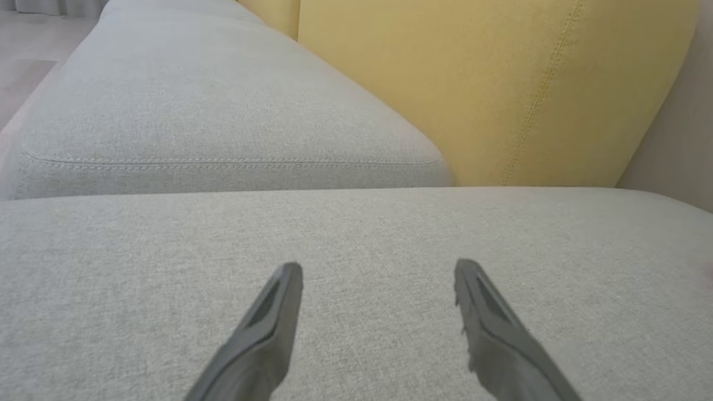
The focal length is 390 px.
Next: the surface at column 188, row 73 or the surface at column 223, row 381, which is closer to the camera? surface at column 223, row 381
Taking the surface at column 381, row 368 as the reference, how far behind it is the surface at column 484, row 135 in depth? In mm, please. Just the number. 440
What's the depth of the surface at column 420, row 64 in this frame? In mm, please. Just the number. 743
